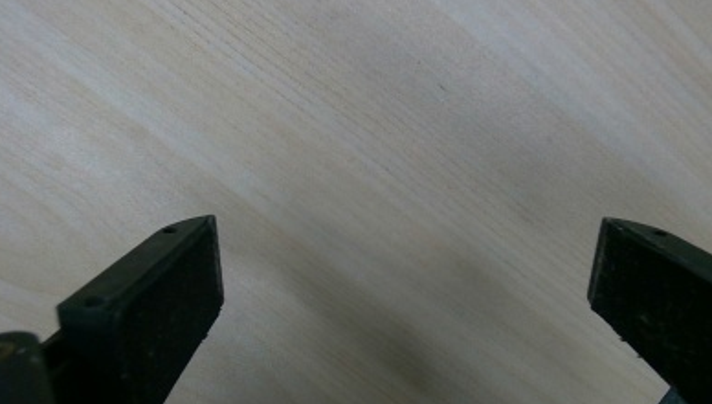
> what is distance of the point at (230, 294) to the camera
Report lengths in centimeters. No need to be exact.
about 12 cm
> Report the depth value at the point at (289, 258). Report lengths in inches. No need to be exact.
about 5 in
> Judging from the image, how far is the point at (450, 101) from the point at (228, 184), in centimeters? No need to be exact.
about 7 cm
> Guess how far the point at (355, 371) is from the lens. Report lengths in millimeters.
about 127 mm
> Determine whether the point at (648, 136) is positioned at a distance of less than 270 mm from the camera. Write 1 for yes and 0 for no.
1
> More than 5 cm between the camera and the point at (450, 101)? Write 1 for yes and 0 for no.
1
